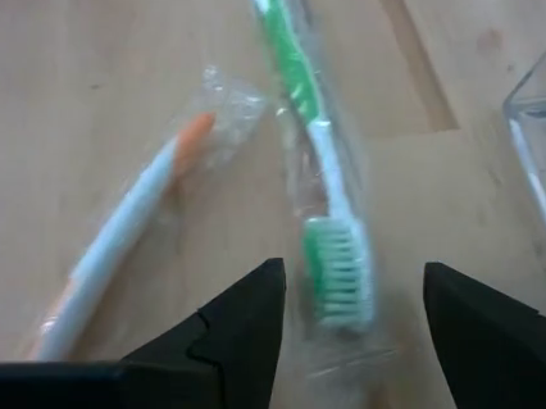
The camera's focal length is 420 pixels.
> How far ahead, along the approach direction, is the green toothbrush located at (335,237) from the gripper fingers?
0.010 m.
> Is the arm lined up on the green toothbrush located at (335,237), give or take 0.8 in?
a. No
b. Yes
b
